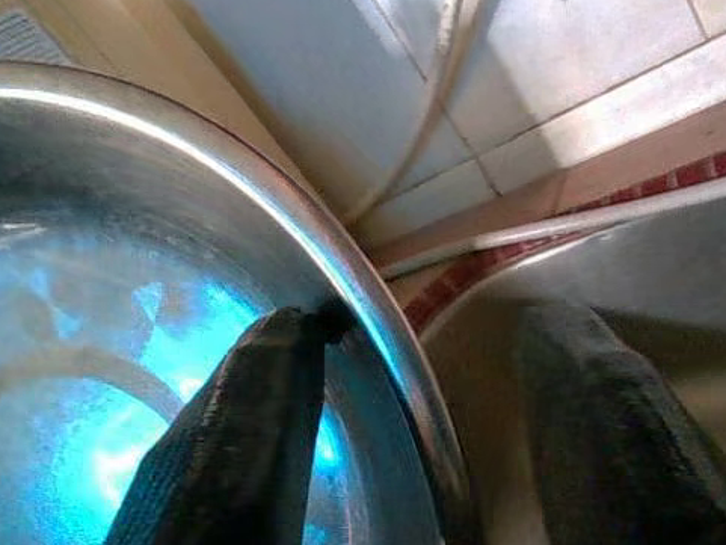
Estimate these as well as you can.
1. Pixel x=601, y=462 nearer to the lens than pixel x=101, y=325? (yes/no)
Yes.
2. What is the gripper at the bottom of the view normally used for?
A gripper is normally used for grasping, holding and moving objects.
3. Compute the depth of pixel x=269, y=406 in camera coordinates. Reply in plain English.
Relative to the camera, pixel x=269, y=406 sits at a depth of 2.7 in.
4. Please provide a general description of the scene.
Two dark gripper fingers extend upward from the bottom of the view, with the curved rim of a shiny metal vessel between them. Another smooth, curved surface lies to the right, beside a red patterned band. Light-coloured tiles and a pale hose or cable are visible in the background.
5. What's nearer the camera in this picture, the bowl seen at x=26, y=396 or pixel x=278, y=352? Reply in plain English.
Checking the bowl seen at x=26, y=396 against pixel x=278, y=352, the one with less depth is pixel x=278, y=352.
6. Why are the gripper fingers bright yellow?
The gripper fingers are not bright yellow; they are dark, close to black.
